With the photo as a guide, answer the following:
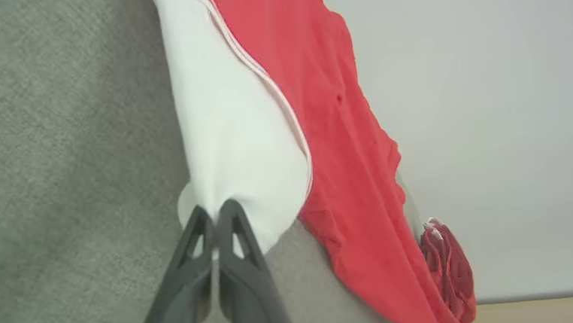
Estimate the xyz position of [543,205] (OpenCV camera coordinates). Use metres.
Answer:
(0.632, 0.115, 1.019)

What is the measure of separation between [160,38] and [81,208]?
0.098 m

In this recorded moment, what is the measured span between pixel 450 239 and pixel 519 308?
0.916 m

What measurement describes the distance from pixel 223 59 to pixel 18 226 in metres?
0.109

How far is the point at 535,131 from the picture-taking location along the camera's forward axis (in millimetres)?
850

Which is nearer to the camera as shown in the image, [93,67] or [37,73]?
[37,73]

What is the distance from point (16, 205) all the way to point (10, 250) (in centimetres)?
1.5

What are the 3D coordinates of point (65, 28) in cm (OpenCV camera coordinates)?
(-8.9, -5.5, 13.8)

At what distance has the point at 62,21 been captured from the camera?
0.138m

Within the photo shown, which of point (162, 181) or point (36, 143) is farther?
point (162, 181)

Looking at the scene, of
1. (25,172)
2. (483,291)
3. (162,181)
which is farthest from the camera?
(483,291)

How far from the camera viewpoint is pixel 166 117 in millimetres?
174

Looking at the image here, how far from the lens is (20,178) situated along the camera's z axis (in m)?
0.112

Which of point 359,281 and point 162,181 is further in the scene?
point 359,281

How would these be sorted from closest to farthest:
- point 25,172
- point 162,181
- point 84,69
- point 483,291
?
point 25,172 < point 84,69 < point 162,181 < point 483,291

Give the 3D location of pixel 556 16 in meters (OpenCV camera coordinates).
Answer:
(0.426, -0.228, 0.680)

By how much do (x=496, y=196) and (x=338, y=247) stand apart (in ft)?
2.782

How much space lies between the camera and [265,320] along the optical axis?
0.220ft

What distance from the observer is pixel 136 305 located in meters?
0.140

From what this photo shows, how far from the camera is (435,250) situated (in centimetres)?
57.2

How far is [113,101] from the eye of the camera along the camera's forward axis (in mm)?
150

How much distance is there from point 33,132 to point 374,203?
0.252m

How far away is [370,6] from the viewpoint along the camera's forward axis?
66.1 centimetres
